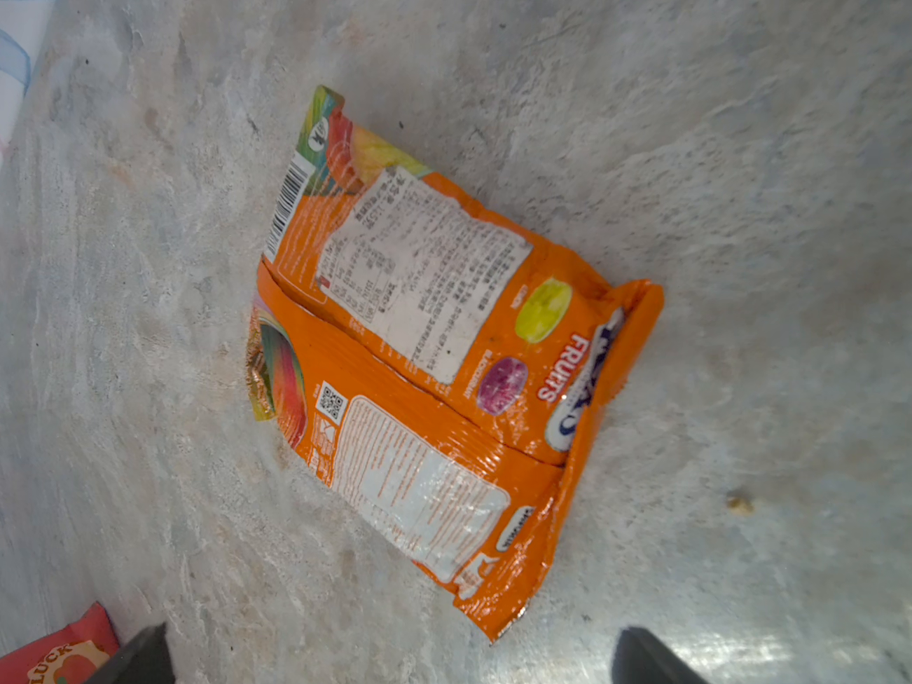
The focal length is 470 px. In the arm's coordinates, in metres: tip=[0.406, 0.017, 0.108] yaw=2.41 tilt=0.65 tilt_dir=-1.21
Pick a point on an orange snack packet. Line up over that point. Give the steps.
Orange snack packet: pixel (446, 345)
Spot straight below the gripper: (514, 513)
Gap right in the picture ≈ -0.018 m
Gap up in the picture ≈ 0.052 m
Picture right, in the arm's axes = (cos(yaw), sin(yaw)) = (cos(2.41), sin(2.41)) = (-0.744, 0.668)
Picture up, in the arm's axes = (-sin(yaw), cos(yaw)) = (-0.668, -0.744)
Move = gap right · picture right + gap up · picture up = -0.018 · (-0.744, 0.668) + 0.052 · (-0.668, -0.744) = (-0.021, -0.051) m
New position = tip + move = (0.406, 0.017) + (-0.021, -0.051) = (0.385, -0.034) m
Length of the move = √((-0.021)² + (-0.051)²) = 0.055 m
Lined up before the move (within 0.02 m)? 0.055 ≥ 0.02, so no
